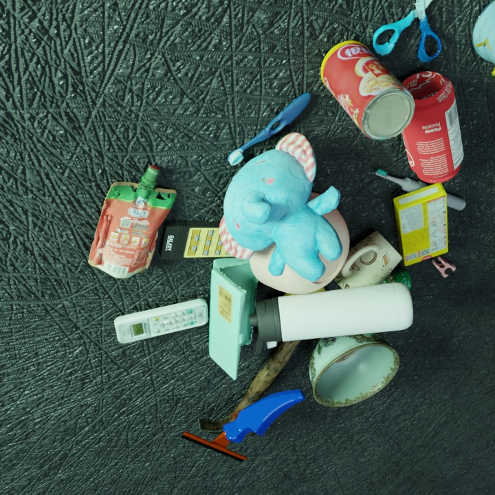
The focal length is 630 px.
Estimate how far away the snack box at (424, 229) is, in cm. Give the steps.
Edge pixels: (418, 189), (430, 258)
Physical size: about 10.9 cm
Size in the image = sqrt((430 - 418)^2 + (258 - 189)^2) = 70 px
Depth = focal length * physical size / size in the image = 630 * 10.9 / 70 = 98.1 cm
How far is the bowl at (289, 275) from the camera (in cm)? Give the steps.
Edge pixels: (255, 278), (347, 228)
Physical size: about 14.5 cm
Size in the image = sqrt((347 - 255)^2 + (278 - 228)^2) = 105 px
Depth = focal length * physical size / size in the image = 630 * 14.5 / 105 = 87.0 cm
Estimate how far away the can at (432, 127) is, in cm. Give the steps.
Edge pixels: (421, 71), (438, 182)
Physical size: about 14.8 cm
Size in the image = sqrt((438 - 421)^2 + (182 - 71)^2) = 112 px
Depth = focal length * physical size / size in the image = 630 * 14.8 / 112 = 83.2 cm
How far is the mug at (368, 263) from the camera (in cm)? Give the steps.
Edge pixels: (388, 241), (341, 289)
Physical size: about 10.0 cm
Size in the image = sqrt((388 - 341)^2 + (289 - 241)^2) = 67 px
Depth = focal length * physical size / size in the image = 630 * 10.0 / 67 = 94.0 cm
